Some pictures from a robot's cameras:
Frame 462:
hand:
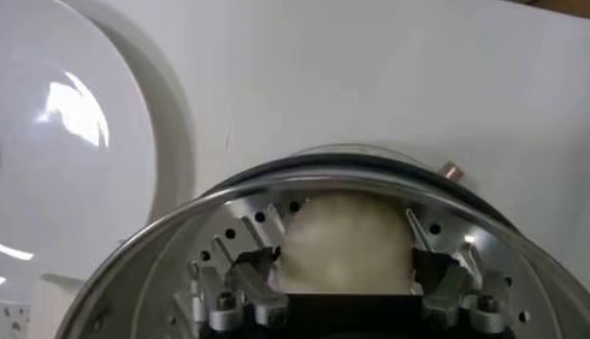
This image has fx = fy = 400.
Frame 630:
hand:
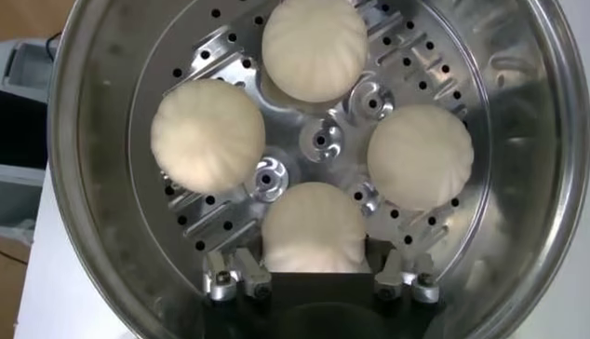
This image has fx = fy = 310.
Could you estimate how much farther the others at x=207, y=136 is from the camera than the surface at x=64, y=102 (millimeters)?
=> approximately 40 millimetres
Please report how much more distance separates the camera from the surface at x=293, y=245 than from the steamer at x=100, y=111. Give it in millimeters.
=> approximately 34 millimetres
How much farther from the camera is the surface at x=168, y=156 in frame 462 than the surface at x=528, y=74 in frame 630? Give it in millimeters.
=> 220 millimetres
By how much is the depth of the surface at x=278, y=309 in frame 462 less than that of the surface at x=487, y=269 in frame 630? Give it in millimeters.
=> 50 millimetres
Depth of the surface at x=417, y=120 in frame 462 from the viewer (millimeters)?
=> approximately 370 millimetres
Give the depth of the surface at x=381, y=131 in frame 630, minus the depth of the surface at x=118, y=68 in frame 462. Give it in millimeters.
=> -165 millimetres
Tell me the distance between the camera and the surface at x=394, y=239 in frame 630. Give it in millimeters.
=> approximately 244 millimetres
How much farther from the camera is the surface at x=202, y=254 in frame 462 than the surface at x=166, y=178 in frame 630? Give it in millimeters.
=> 46 millimetres
